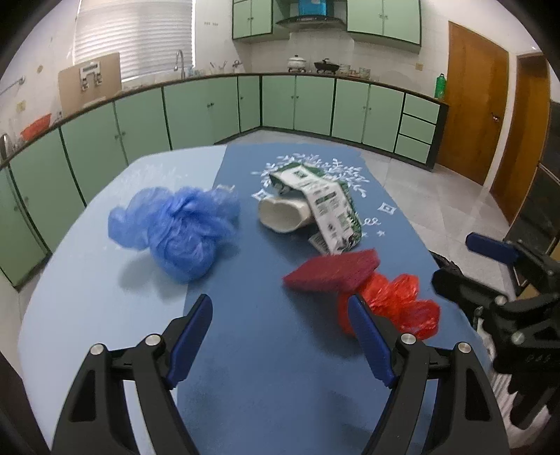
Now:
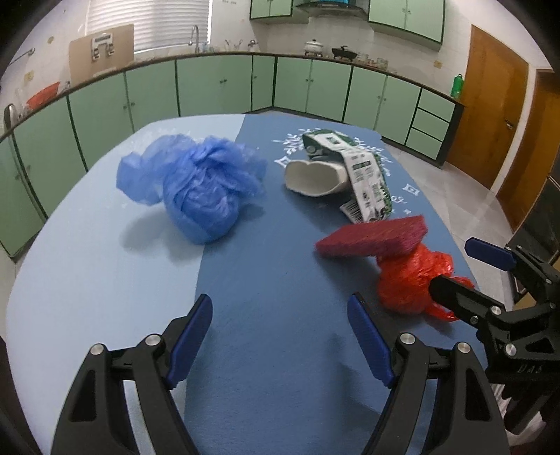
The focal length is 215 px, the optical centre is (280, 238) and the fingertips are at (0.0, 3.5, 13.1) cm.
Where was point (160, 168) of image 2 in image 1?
[144, 220]
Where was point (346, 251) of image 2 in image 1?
[305, 286]
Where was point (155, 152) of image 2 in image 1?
[138, 206]
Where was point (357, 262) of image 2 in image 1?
[321, 294]
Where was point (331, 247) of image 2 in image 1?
[294, 283]
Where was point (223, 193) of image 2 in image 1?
[198, 240]
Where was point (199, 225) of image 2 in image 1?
[180, 269]
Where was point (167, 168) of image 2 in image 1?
[149, 219]
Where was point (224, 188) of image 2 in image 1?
[199, 235]
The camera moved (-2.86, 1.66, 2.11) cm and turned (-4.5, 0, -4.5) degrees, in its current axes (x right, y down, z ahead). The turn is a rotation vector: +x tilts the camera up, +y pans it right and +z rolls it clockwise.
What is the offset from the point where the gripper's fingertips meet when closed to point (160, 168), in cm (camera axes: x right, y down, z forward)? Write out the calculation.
In image 1: (144, 220)
Lens distortion: too large to triangulate
Depth ≈ 14.2 cm
Right of the camera ≈ -9.3 cm
Down from the camera ≈ -5.5 cm
From the fingertips = (right, down, depth) - fingertips = (-9.3, -5.5, 14.2) - (0.0, 3.5, 13.1) = (-9.3, -9.0, 1.1) cm
Is that point where the fingertips would close? no
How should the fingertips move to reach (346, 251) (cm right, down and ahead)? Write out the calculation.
In image 1: (305, 286)
Lens distortion: small
Without the rotation = (305, 286) rotated by (4.5, 0, 4.5) degrees = (302, 270)
Disparity in x = 302 - 346 = -44 px
Pixels from centre = 302 - 280 = 22 px
Depth = (focal length * move right - pixels from centre * move ahead) / disparity = (215 * (-2.86) - 22 * 2.11) / (-44) = (-614.9 - 46.42) / (-44) = -661.32 / (-44) = 15.0 cm
Right of the camera ≈ 4.8 cm
Down from the camera ≈ 0.9 cm
From the fingertips = (right, down, depth) - fingertips = (4.8, 0.9, 15.0) - (0.0, 3.5, 13.1) = (4.8, -2.6, 1.9) cm
Is that point where the fingertips would close? no
